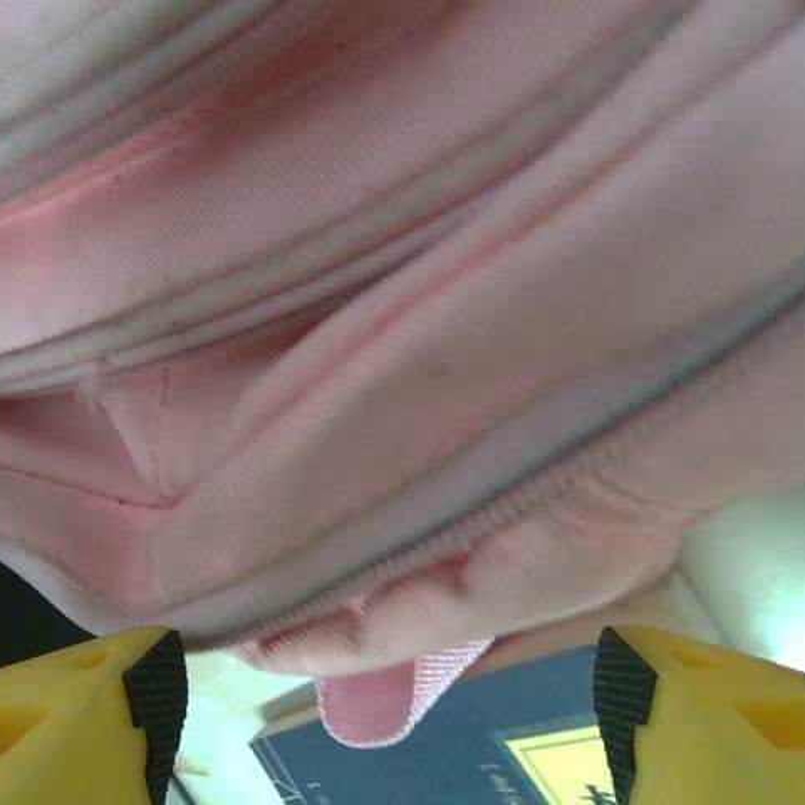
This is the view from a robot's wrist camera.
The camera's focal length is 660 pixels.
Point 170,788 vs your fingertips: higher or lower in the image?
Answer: lower
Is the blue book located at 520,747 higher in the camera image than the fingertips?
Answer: no
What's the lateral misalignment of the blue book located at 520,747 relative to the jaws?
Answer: right by 2.7 cm
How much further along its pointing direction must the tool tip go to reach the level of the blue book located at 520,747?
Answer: 2.2 cm
